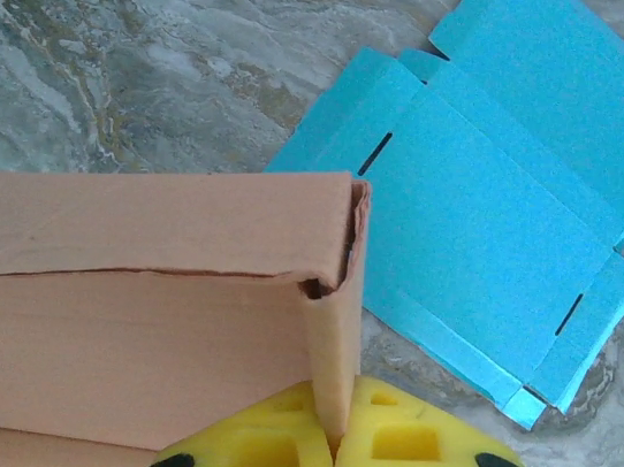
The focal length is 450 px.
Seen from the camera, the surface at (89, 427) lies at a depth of 0.16 metres.
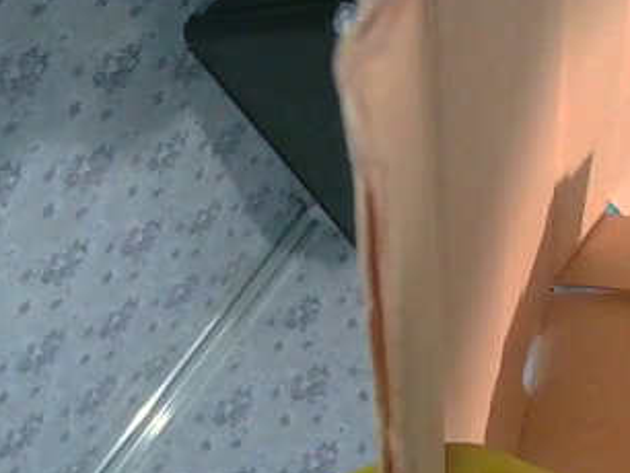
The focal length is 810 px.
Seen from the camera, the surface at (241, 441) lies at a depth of 0.89 metres.
